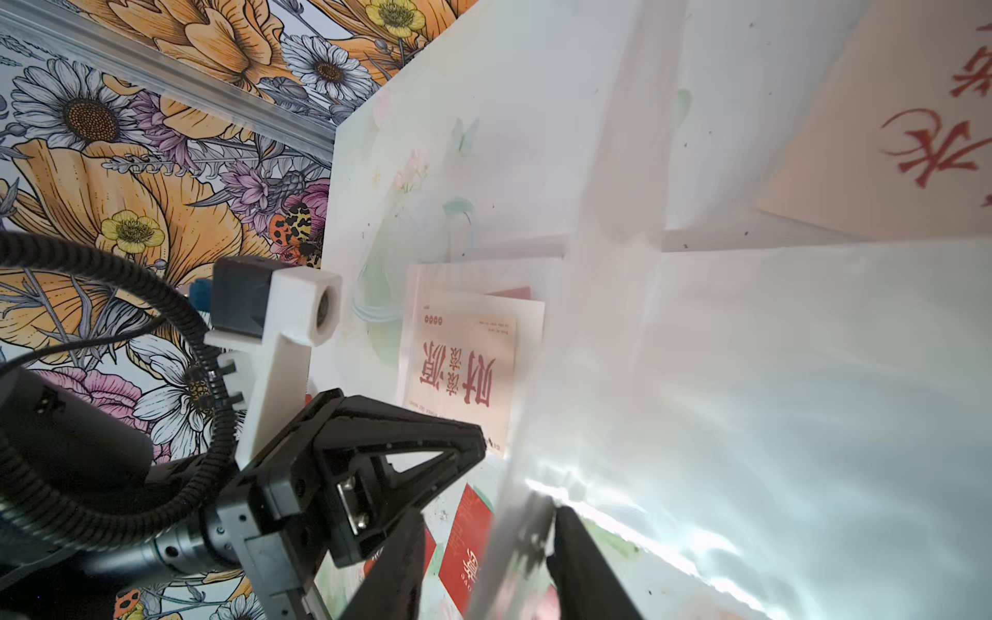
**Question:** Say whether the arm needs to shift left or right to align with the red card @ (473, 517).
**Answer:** left

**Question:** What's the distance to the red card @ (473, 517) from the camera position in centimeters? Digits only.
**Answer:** 28.9

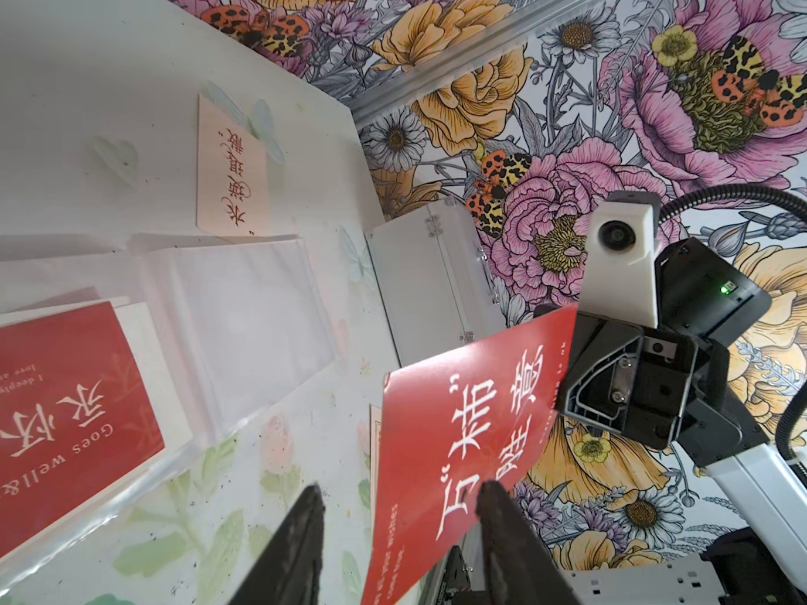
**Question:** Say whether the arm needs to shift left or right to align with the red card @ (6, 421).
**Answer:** left

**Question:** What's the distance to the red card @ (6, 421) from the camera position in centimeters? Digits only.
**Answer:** 18.5

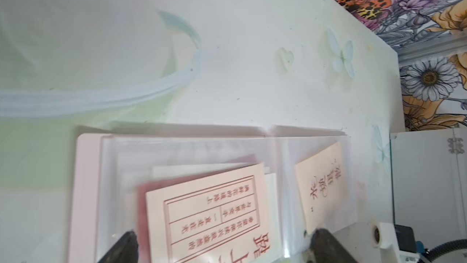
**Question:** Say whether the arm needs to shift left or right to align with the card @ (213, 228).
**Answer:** left

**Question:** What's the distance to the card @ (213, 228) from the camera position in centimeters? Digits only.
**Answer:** 24.6

